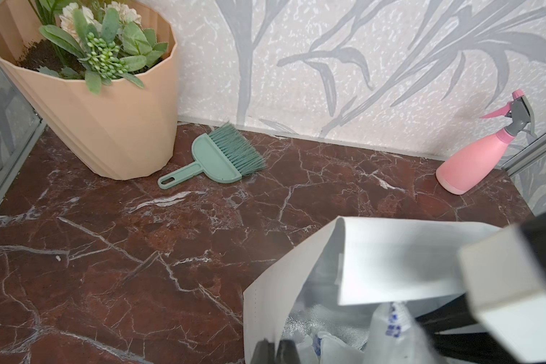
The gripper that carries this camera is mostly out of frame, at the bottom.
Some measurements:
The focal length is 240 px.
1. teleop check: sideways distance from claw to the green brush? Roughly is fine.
left by 4 inches
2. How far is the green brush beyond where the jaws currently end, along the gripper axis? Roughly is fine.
16 inches
